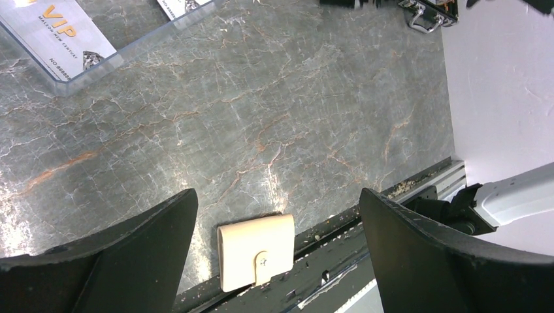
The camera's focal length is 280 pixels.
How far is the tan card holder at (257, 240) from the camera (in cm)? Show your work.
Physical span ≈ 8.1 cm
Edge pixels: (250, 221), (263, 283)
Apparent span = √((263 − 250)² + (283 − 221)²) = 63 px
Distance from the camera = focal length × physical span ÷ apparent span = 280 × 8.1 ÷ 63 = 36.0 cm
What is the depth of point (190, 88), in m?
0.317
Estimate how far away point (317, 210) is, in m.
0.437
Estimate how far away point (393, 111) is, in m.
0.576
